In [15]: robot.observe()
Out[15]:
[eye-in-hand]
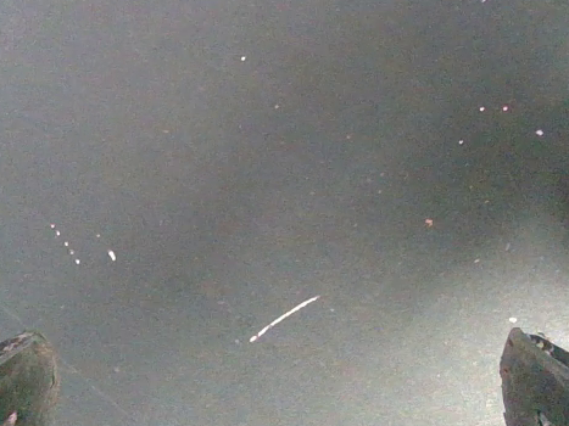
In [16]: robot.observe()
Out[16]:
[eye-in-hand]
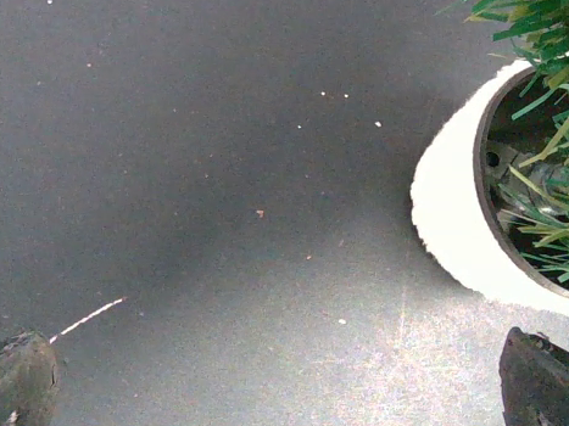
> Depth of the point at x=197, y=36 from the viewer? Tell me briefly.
The point at x=197, y=36 appears at a camera distance of 22.9 centimetres.
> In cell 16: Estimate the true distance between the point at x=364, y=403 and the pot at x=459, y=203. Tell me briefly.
As the crow flies, the point at x=364, y=403 to the pot at x=459, y=203 is 10.0 centimetres.
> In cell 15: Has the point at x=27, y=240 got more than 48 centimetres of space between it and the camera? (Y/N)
N
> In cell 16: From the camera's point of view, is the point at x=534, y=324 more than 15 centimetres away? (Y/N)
Y
